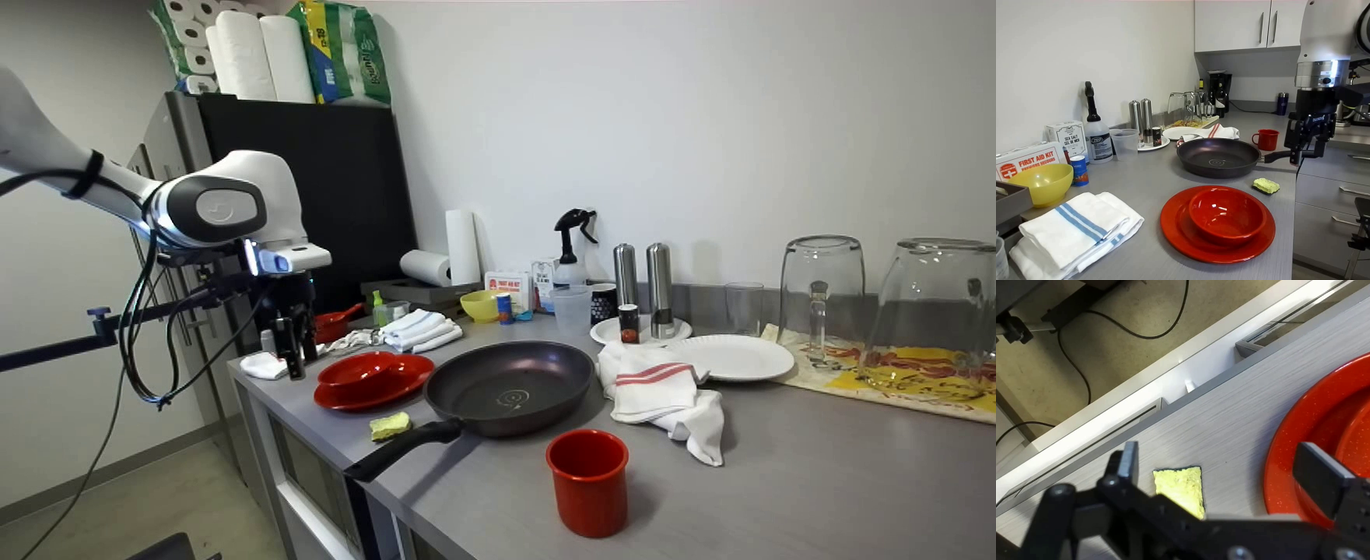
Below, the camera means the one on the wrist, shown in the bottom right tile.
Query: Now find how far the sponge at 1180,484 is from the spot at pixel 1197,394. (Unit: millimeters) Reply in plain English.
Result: The actual distance between the spot at pixel 1197,394 and the sponge at 1180,484 is close to 97 mm.
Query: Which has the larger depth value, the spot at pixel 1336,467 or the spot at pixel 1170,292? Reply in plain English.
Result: Of the two, the spot at pixel 1336,467 and the spot at pixel 1170,292, the farther is the spot at pixel 1170,292.
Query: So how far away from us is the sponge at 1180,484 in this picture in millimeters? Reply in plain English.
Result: The range from the camera to the sponge at 1180,484 is 304 mm.
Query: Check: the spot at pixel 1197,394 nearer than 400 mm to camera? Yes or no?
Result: Yes
